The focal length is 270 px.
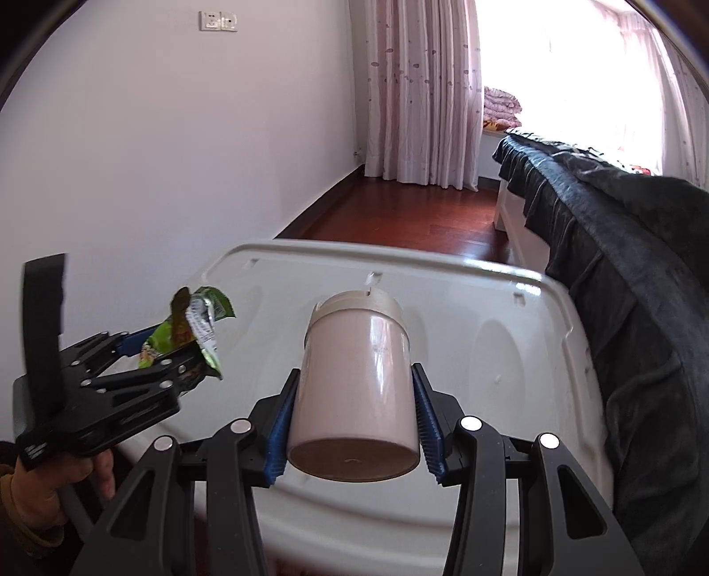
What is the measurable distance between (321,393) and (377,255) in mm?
386

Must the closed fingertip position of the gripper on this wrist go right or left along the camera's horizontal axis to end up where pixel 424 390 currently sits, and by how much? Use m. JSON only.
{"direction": "right", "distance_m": 0.023}

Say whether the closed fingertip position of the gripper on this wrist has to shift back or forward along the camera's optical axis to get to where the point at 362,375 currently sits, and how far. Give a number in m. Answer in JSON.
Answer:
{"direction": "back", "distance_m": 0.046}

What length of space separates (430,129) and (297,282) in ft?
5.368

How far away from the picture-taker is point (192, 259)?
0.703 metres

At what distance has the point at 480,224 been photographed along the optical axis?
1.321 metres

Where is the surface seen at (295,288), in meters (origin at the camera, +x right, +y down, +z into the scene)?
(-0.094, -0.029, 0.407)

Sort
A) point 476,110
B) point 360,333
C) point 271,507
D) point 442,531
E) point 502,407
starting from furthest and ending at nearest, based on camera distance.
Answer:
point 476,110, point 502,407, point 271,507, point 442,531, point 360,333

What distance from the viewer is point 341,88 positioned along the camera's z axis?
1266mm

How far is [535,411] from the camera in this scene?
0.234 m

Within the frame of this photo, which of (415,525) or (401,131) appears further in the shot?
(401,131)

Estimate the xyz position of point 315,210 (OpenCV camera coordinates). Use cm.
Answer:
(-22.0, -51.1, 136.5)

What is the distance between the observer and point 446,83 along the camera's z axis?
1204 millimetres

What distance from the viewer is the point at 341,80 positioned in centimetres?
123.9

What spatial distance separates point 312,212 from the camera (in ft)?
4.345

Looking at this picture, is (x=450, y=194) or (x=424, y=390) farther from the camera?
(x=450, y=194)

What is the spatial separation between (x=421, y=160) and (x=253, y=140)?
1219mm

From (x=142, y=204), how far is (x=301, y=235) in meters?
0.846

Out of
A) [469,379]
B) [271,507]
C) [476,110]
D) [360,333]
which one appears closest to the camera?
[360,333]

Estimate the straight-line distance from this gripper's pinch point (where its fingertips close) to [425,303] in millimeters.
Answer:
261

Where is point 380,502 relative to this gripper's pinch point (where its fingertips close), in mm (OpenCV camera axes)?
(19, 130, 60)

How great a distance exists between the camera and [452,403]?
8.7 cm

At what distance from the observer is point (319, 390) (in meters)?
0.083

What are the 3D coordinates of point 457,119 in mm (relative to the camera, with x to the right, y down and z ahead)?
(640, -1207, 1362)

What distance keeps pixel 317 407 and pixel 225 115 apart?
944 millimetres

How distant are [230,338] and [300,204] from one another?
1046mm

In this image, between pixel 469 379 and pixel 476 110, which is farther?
pixel 476 110
